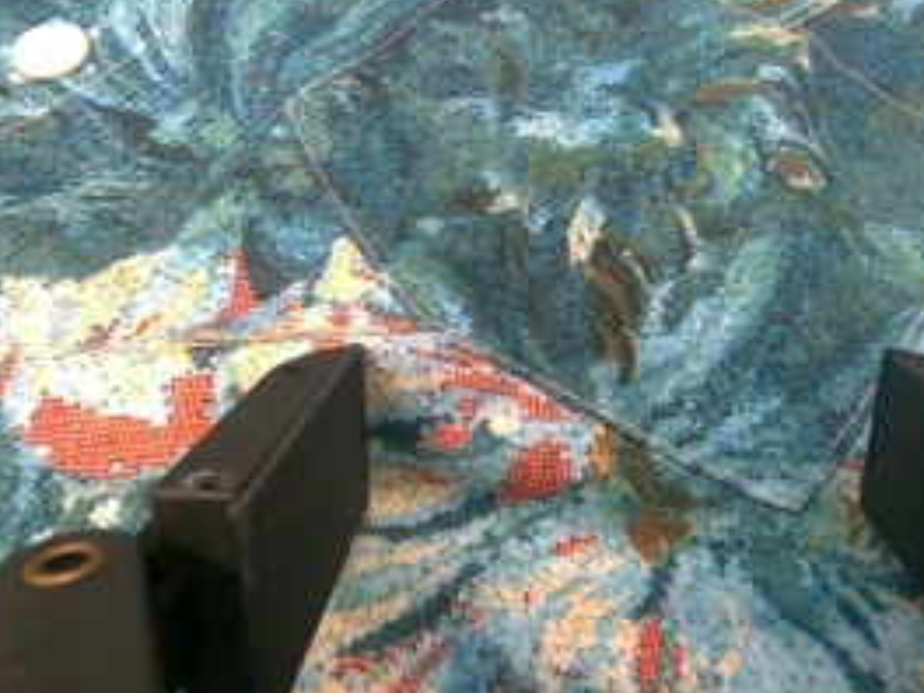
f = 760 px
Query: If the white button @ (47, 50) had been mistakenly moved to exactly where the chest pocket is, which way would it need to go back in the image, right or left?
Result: Left
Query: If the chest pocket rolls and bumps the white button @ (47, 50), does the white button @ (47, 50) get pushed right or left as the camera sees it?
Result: Left
